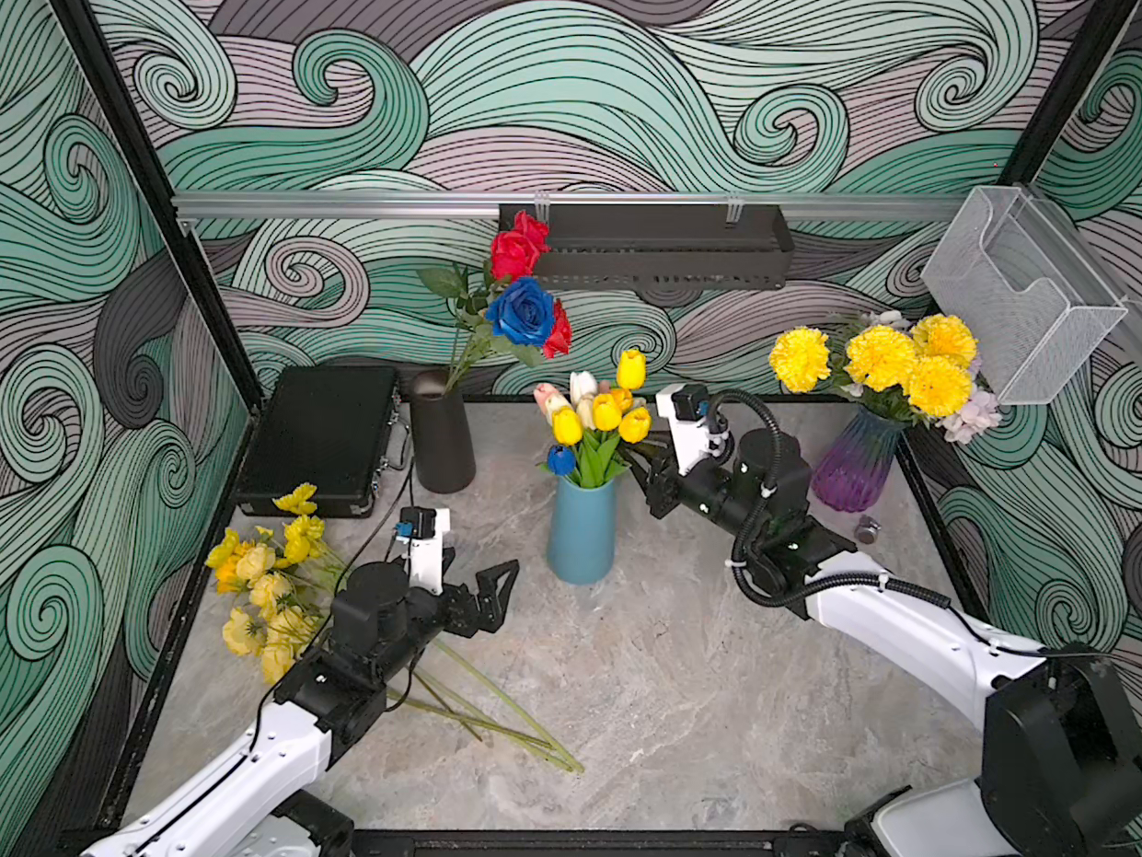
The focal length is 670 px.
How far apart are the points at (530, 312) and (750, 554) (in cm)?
33.2
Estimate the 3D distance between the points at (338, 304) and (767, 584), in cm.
83.9
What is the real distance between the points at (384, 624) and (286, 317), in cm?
73.2
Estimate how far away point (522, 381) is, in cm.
125.5
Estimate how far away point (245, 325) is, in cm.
116.2
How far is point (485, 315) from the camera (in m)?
0.72
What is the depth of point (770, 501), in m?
0.63
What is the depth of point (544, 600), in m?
0.98
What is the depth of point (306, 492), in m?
1.00
